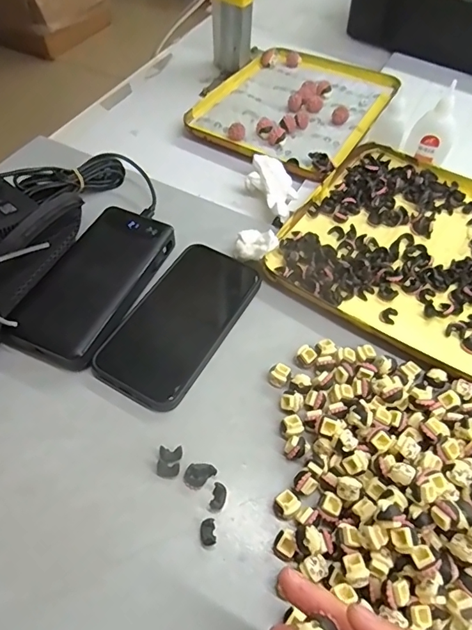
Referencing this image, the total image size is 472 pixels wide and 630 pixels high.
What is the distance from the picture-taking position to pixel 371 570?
0.866ft

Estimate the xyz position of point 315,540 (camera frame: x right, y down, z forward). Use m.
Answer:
(0.048, 0.136, 0.272)

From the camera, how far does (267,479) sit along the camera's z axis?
311 mm

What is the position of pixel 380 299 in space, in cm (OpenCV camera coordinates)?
(12.9, -1.4, 40.2)

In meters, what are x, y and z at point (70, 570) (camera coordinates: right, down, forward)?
(-0.101, 0.155, 0.275)

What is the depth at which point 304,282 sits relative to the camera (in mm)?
398

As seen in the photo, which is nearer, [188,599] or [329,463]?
[188,599]

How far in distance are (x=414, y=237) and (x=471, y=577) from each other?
0.298 metres

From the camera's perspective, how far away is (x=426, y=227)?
45.7cm

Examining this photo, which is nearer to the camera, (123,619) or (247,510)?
(123,619)

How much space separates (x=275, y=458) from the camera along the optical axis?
321 millimetres

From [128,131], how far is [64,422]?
376mm

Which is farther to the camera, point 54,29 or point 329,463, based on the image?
point 54,29

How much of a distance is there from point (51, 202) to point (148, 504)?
256 mm

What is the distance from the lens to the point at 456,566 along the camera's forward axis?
265mm

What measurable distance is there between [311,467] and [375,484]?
42 millimetres

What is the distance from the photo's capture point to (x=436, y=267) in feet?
1.387

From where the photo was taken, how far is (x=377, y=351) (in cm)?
36.4

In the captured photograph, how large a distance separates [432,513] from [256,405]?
13.5 cm

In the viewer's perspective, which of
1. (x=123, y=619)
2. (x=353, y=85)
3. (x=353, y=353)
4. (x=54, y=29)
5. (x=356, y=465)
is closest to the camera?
(x=123, y=619)

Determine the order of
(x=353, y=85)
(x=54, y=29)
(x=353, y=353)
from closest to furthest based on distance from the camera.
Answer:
(x=353, y=353) → (x=353, y=85) → (x=54, y=29)

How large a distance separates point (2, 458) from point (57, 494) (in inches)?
1.94

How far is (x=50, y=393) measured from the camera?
34.6cm
